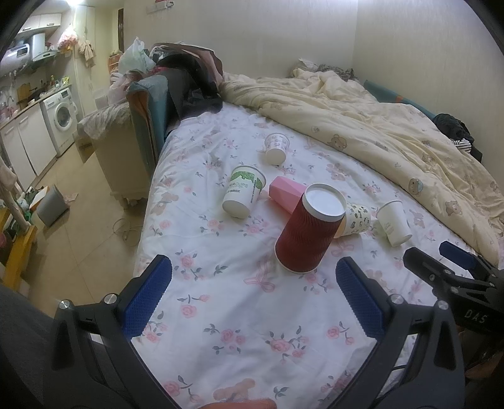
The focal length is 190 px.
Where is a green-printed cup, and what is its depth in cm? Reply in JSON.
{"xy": [242, 192], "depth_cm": 33.5}
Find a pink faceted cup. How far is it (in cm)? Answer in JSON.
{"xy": [285, 193], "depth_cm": 36.0}
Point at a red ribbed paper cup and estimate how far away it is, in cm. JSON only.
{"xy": [307, 234], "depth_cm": 23.8}
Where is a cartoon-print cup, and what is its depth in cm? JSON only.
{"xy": [357, 218], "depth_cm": 30.8}
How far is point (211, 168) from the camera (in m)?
0.466
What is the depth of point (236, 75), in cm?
103.7
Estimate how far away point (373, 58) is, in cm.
108.4
